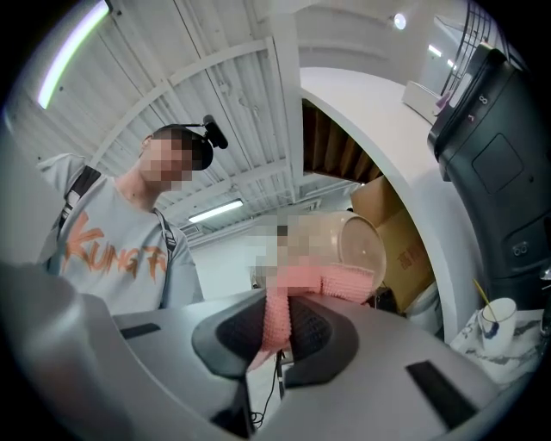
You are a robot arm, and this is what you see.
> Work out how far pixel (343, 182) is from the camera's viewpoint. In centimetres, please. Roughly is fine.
approx. 287 centimetres
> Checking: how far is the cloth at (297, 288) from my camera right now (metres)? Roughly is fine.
approx. 0.10 metres
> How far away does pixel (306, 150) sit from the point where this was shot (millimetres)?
approx. 1968 millimetres
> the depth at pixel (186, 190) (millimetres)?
approx. 2172 millimetres
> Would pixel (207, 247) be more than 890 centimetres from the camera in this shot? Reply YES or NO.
NO
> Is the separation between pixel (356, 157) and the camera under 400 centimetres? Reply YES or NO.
YES
